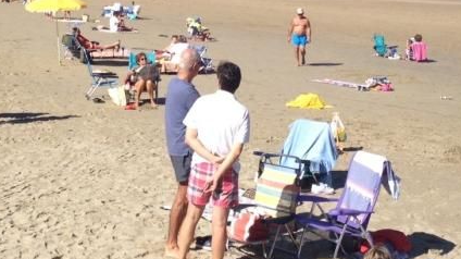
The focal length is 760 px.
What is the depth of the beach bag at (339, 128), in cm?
907.8
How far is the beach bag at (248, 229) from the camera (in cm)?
590.2
